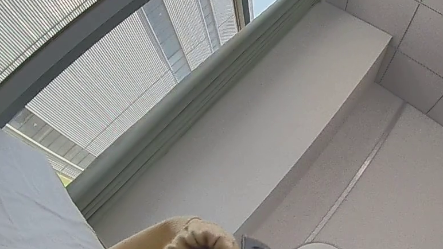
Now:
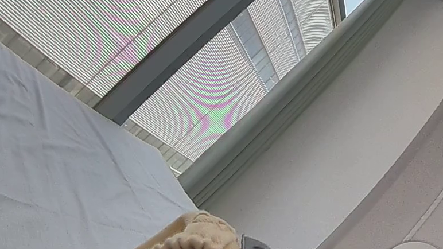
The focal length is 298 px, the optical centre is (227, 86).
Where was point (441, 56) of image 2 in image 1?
[342, 65]
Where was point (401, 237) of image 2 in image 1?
[303, 239]
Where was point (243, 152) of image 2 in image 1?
[138, 157]
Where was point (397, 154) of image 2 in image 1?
[294, 159]
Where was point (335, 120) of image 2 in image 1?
[235, 125]
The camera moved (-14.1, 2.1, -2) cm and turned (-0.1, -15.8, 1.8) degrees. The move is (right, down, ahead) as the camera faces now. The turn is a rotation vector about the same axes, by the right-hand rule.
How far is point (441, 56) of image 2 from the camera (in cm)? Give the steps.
In image 1: (342, 65)
Lens distortion: too large to triangulate
Estimated depth: about 211.6 cm
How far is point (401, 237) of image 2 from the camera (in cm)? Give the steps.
In image 1: (303, 239)
Lens distortion: too large to triangulate
Estimated depth: about 217.6 cm
